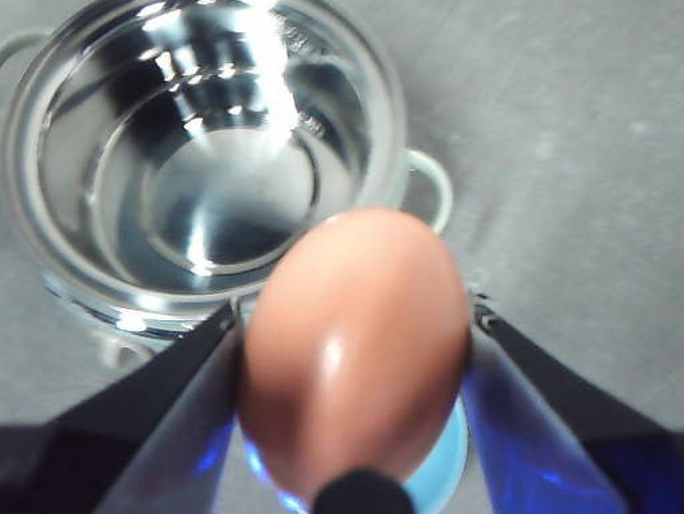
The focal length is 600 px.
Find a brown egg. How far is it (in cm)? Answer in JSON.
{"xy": [356, 343], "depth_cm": 10.1}
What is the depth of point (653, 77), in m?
0.542
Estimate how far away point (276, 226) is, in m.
0.446
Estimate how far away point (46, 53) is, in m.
0.374
